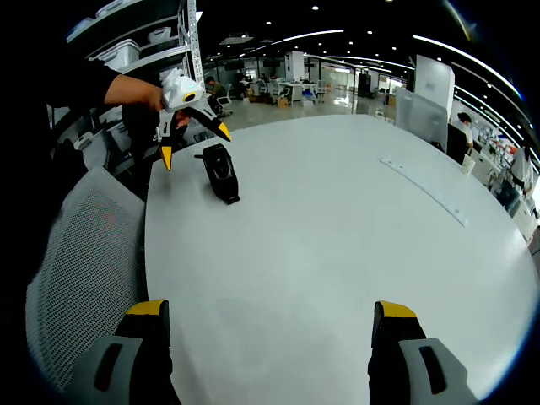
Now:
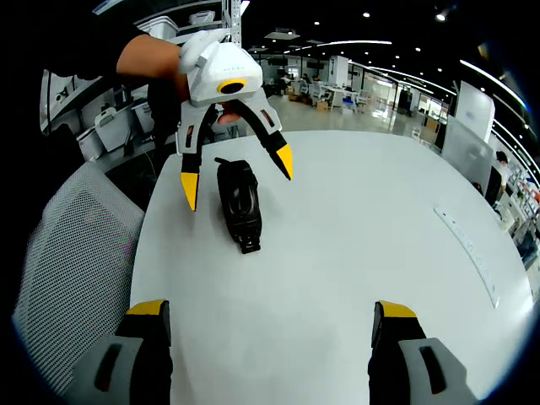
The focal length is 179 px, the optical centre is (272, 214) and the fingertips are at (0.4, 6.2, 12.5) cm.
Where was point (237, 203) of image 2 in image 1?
[220, 168]
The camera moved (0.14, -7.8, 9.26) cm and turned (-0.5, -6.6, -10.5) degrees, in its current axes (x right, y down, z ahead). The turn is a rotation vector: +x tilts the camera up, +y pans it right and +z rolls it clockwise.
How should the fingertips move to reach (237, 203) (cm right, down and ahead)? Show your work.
In image 1: (220, 168)
Lens distortion: too large to triangulate
Depth: about 20.1 cm
Right of the camera = (x - centre x) * depth / focal length = (237 - 272) * 20.1 / 179 = -3.9 cm
Down from the camera = (y - centre y) * depth / focal length = (203 - 214) * 20.1 / 179 = -1.2 cm
Offset = (right, down, depth) - fingertips = (-3.9, -1.2, 20.1) - (0.4, 6.2, 12.5) = (-4.3, -7.4, 7.6) cm
If I closed now, would that point be between the fingertips? no
